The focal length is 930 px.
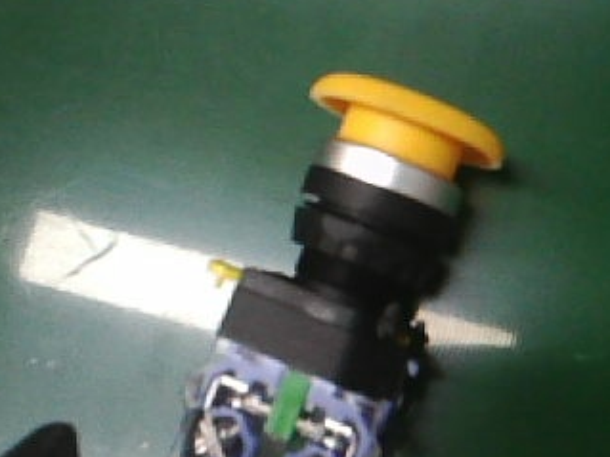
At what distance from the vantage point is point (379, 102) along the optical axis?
0.164 meters

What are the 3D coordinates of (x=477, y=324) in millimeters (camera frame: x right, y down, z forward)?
(35, 19, 187)

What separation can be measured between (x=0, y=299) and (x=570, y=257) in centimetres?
12.1

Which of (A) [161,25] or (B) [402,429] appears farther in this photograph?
(A) [161,25]

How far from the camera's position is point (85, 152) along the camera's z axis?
0.210 meters

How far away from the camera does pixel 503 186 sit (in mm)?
190

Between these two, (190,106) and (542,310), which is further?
(190,106)

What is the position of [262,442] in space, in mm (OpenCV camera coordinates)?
(-7, 36, 158)

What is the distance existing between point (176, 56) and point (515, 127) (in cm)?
7.6

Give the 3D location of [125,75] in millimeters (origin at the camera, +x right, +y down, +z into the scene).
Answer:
(-39, -34, 211)

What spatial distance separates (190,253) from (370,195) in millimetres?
56

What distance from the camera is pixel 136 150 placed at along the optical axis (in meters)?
0.208

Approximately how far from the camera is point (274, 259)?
0.198 metres

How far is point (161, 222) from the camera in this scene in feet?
0.669

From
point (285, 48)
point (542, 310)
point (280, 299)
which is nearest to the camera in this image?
point (280, 299)

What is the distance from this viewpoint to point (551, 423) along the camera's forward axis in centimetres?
18.1

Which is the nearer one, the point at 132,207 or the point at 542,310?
the point at 542,310

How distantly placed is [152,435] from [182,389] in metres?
0.011

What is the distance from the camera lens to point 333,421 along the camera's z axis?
15.7cm

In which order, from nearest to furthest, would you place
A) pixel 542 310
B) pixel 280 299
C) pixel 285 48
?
pixel 280 299, pixel 542 310, pixel 285 48

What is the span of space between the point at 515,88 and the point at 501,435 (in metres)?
0.071

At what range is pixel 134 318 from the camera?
7.95 inches

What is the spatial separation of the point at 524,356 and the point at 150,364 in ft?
0.255
